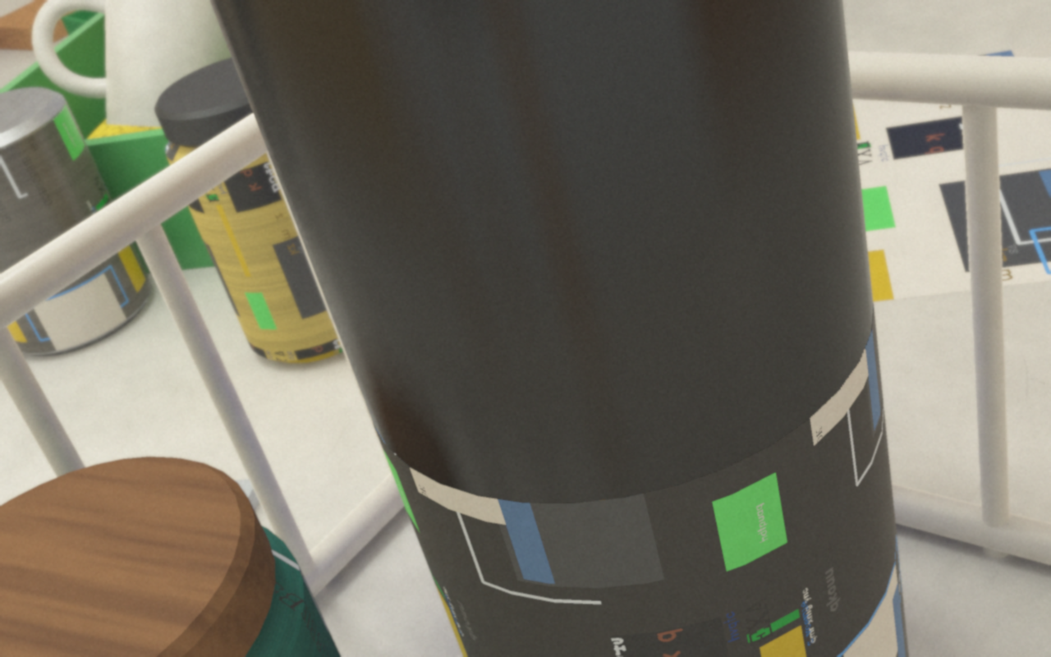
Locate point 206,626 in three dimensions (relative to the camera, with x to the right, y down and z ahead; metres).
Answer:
(-0.053, 0.050, 0.204)

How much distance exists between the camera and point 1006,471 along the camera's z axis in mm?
335

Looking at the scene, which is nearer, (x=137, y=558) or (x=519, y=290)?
(x=519, y=290)

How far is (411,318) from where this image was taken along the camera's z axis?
16.8 cm

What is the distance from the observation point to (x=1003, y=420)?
325 mm

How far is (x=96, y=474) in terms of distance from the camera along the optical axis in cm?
24.7

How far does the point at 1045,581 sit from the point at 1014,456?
0.053 metres

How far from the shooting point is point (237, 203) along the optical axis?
1.577 ft

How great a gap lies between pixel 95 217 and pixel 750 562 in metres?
0.206

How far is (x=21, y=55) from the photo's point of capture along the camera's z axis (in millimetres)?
1065

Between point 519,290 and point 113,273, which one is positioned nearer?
point 519,290

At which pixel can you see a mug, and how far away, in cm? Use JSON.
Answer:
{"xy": [135, 51], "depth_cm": 62.2}

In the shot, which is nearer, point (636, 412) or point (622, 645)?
point (636, 412)

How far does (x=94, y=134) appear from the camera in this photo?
29.08 inches

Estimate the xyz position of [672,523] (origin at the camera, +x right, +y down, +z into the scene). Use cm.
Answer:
(2.1, 2.9, 18.0)

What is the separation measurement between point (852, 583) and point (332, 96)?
0.388ft

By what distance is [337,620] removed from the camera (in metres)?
0.394
